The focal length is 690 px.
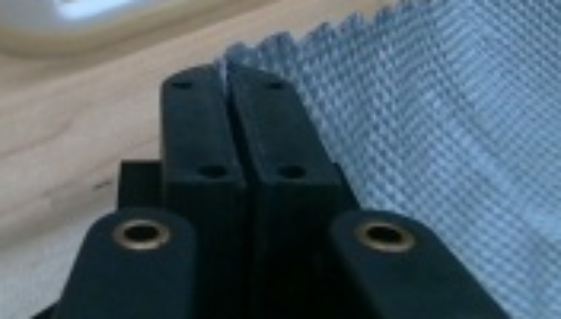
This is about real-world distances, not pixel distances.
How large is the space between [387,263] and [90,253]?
0.028 metres

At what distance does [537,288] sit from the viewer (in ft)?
0.617

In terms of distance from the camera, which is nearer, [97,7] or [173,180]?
[173,180]

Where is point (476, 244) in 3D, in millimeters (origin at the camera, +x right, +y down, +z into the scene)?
(48, 21, 189)

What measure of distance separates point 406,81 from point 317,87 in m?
0.032

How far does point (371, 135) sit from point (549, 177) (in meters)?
0.061

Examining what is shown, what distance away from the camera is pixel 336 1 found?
252 millimetres

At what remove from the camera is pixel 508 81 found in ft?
0.696

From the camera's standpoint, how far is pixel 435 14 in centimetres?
19.8

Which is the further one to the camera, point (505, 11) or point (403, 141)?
point (505, 11)

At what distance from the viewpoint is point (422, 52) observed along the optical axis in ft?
0.633

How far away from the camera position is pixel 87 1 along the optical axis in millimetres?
187

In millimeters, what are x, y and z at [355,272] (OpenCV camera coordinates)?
(7, 10, 69)

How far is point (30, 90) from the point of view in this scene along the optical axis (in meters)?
0.181

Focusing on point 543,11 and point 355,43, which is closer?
point 355,43

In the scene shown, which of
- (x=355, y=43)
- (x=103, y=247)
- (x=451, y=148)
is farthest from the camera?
(x=451, y=148)

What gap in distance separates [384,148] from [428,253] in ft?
0.369

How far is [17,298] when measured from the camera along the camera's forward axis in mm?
145

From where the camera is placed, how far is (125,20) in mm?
198

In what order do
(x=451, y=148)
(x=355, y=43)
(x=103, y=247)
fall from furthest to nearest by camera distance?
(x=451, y=148), (x=355, y=43), (x=103, y=247)

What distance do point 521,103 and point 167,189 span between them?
0.159 m

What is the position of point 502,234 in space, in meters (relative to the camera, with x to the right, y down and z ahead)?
(0.056, 0.019, 0.194)

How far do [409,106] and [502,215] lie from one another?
3.8cm
